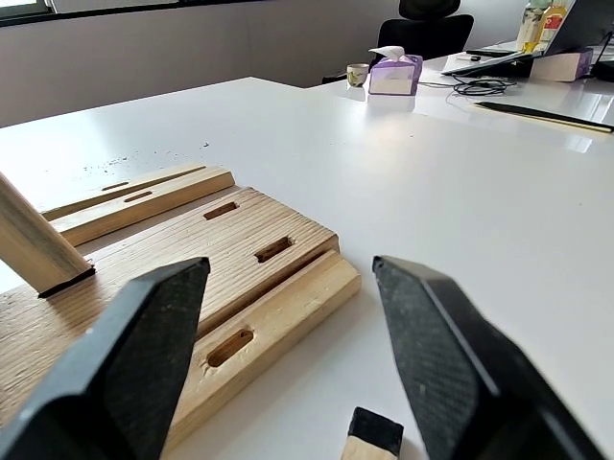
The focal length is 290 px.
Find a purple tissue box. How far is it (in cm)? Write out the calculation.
Position in the image: (393, 77)
Opposite edges: (372, 74), (420, 75)
Span in pixels = √((420 − 372)² + (75 − 74)²) = 48 px
True span ≈ 10.5 cm
Distance = focal length × true span / span in pixels = 290 × 10.5 / 48 = 63.4 cm
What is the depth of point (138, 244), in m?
0.230
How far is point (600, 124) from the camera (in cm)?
44.7
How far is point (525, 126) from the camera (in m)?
0.460
